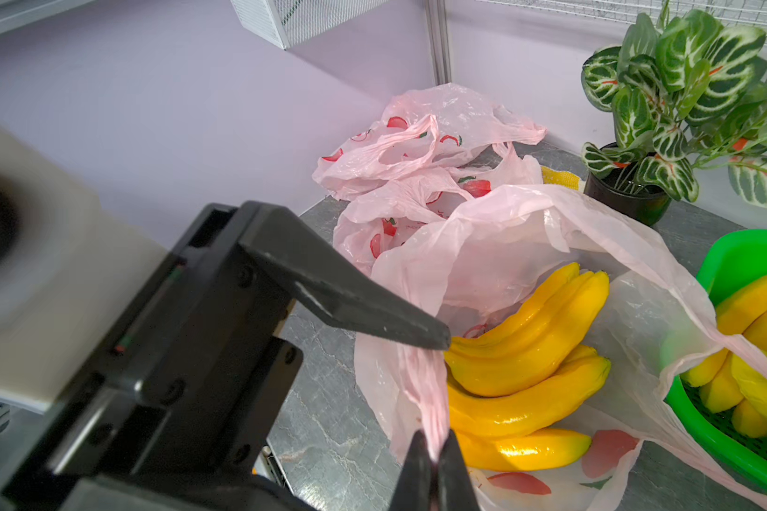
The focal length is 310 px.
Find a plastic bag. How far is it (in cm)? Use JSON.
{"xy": [456, 135], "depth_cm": 63.5}
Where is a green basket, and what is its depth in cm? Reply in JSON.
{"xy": [749, 253], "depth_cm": 37.6}
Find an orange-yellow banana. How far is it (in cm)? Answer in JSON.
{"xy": [516, 372], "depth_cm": 28.9}
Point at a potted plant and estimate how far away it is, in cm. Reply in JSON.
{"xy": [684, 88], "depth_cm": 24.8}
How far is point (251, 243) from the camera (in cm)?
9.3
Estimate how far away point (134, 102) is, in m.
0.446
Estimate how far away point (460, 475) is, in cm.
7.4
